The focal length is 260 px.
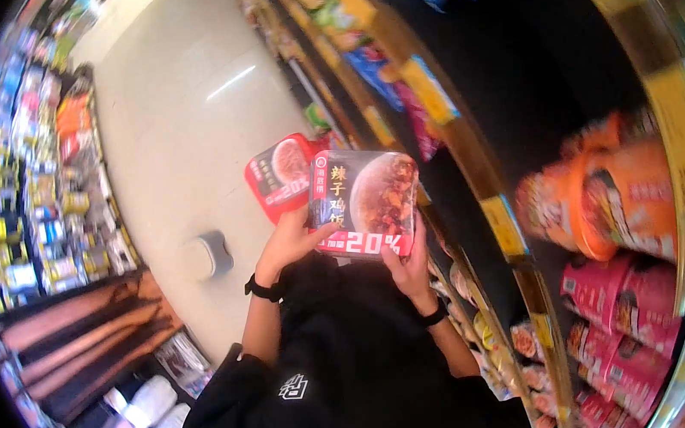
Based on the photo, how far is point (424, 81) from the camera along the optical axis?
27.4cm

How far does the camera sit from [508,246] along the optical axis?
297mm

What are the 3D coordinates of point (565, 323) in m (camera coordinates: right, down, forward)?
(0.371, 0.192, 0.295)

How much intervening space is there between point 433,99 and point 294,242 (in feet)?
0.917

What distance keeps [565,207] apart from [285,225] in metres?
0.369

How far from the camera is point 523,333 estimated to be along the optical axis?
49.2cm

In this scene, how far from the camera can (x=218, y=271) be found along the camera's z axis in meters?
1.347

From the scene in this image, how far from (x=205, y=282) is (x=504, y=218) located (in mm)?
1477

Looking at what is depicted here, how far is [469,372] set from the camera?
0.366 metres

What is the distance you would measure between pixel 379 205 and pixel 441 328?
0.782 feet

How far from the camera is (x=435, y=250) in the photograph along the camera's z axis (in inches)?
31.12

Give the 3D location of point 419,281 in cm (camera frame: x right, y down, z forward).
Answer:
(12.2, 10.9, 39.9)

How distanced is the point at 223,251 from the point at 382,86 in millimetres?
1268

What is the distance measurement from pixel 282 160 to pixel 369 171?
0.455 m

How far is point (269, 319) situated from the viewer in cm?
40.2

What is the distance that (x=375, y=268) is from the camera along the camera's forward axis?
53.4 cm

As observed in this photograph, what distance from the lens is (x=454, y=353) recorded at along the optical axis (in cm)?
37.9

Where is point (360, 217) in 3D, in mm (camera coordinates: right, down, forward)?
(28, 6, 416)
